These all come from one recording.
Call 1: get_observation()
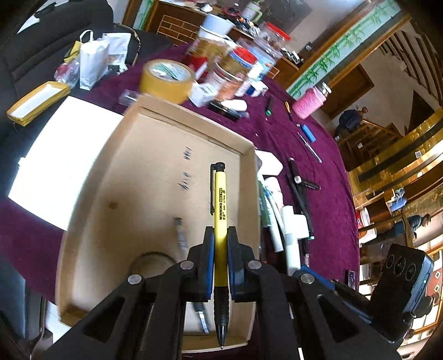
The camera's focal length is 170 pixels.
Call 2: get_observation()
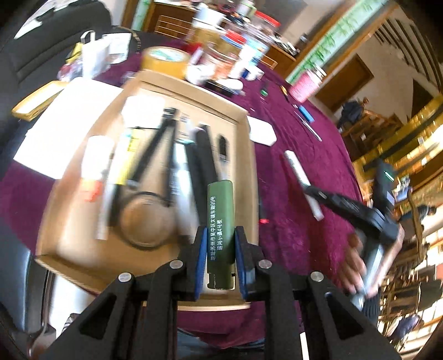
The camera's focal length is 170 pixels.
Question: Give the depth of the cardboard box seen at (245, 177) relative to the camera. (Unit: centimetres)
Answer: 22.9 cm

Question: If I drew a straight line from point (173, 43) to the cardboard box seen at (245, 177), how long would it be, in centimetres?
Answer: 52.6 cm

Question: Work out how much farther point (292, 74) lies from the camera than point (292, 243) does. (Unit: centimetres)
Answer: 81.0 cm

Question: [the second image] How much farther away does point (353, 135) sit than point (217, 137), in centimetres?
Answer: 240.3 cm

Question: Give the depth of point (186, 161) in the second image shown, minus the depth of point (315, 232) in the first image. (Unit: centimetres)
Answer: -14.6 cm

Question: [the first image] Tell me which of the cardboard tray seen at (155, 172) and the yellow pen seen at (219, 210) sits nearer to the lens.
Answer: The yellow pen

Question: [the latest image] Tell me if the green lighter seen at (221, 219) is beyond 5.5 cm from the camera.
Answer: Yes

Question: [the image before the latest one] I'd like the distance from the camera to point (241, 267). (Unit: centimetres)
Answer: 8.1 cm

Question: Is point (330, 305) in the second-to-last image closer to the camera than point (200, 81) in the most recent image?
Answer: Yes

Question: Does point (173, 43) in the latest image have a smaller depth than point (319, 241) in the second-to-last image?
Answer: No

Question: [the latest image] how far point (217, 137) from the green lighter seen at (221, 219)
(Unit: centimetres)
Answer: 18.5 cm

